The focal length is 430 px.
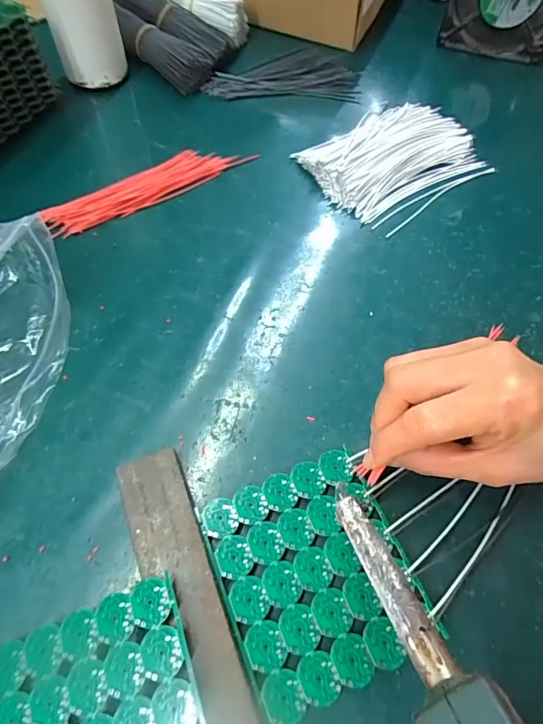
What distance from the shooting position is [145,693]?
0.633ft

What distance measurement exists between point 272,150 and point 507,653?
1.378ft

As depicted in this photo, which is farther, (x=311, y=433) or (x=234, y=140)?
(x=234, y=140)

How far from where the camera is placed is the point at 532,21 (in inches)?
18.42

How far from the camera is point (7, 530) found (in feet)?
0.80

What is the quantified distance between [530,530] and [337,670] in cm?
13.3

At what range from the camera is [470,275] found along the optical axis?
0.34 m

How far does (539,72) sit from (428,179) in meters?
0.24

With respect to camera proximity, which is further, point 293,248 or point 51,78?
point 51,78

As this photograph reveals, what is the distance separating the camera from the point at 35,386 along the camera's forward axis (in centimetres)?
28.7

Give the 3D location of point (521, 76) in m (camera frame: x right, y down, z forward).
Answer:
(0.289, -0.329, 0.497)

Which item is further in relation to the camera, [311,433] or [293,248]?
[293,248]

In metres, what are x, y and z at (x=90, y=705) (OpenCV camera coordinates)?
(-0.082, 0.156, 0.195)

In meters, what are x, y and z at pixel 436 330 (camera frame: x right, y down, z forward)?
(0.121, -0.023, 0.315)

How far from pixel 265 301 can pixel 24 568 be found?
22.6 cm

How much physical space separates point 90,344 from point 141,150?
9.06 inches

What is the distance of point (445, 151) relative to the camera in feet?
1.32

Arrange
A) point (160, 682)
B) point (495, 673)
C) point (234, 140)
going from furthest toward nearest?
1. point (234, 140)
2. point (495, 673)
3. point (160, 682)

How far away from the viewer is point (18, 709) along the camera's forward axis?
19.8 centimetres

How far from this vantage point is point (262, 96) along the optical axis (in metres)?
0.46

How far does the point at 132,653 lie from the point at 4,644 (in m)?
0.07

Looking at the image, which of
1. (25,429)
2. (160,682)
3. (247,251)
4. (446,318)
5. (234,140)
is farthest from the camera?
(234,140)

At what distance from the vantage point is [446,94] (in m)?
0.52
